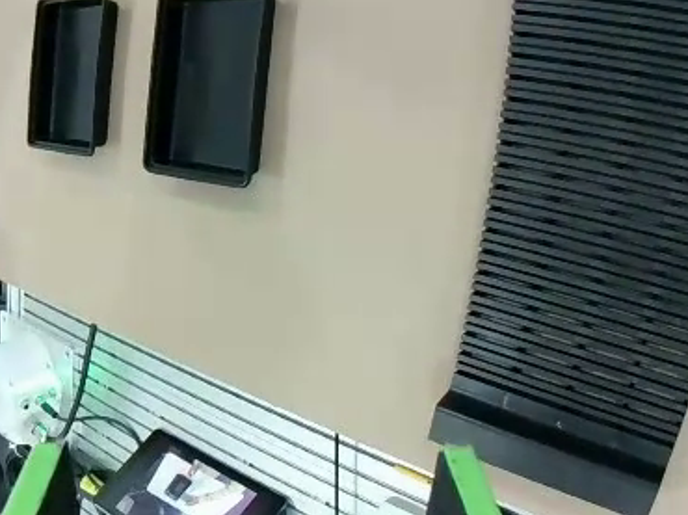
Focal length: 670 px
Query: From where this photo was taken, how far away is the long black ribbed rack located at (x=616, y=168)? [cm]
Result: It's 42.7cm away.
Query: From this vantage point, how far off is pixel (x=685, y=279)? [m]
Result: Looks like 0.410m.
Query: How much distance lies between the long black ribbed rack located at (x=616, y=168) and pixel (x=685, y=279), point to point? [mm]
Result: Just about 88mm.
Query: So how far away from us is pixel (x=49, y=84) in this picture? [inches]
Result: I'd say 29.8in.
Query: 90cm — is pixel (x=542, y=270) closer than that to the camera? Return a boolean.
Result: true
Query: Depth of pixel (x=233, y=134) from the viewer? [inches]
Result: 24.5in or so.
